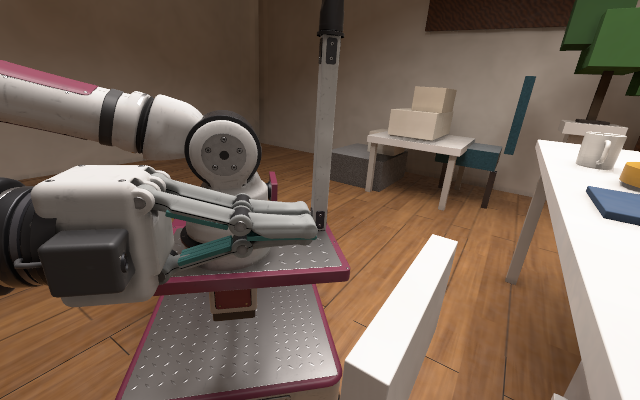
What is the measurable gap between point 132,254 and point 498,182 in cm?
365.8

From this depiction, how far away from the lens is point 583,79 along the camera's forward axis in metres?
2.643

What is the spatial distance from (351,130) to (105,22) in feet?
9.273

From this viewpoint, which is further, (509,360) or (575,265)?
(509,360)

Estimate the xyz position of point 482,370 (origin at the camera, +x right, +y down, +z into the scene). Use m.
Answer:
(0.588, 0.617, 1.081)

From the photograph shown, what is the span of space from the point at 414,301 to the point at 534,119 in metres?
3.337

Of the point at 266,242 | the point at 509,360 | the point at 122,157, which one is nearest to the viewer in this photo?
the point at 266,242

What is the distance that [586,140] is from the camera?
86.5cm

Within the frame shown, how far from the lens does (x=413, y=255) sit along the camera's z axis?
1.818m

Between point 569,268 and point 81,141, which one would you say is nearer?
point 569,268

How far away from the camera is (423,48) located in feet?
10.729

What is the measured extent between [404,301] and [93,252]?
321 millimetres

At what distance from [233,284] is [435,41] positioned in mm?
3535

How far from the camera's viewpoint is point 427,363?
1.094 meters

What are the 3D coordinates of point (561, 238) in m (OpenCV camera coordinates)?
(0.363, 0.058, 0.449)

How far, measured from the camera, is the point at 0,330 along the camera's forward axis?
1.112 metres

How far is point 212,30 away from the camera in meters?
3.784

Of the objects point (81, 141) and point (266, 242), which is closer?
point (266, 242)

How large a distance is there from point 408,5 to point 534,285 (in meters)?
3.052

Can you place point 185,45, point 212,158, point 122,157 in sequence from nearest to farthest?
point 212,158
point 122,157
point 185,45

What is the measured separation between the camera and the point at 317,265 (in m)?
0.546

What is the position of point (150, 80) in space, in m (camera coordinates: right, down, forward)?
(-1.879, -1.324, 3.311)

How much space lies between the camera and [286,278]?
51.8 centimetres
